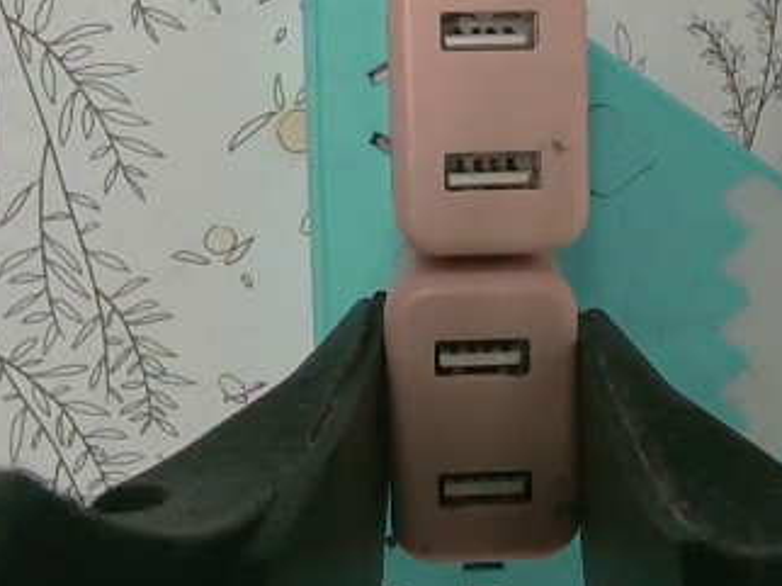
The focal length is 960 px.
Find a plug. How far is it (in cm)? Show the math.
Pixel: (489, 44)
Endpoints: (392, 103), (586, 99)
Apparent size = √((586 − 392)² + (103 − 99)²) = 194 px
True size ≈ 2.5 cm
Distance = focal length × true size / apparent size = 960 × 2.5 / 194 = 12.4 cm
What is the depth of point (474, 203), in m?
0.122
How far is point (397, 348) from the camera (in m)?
0.123
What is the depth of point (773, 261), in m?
0.178
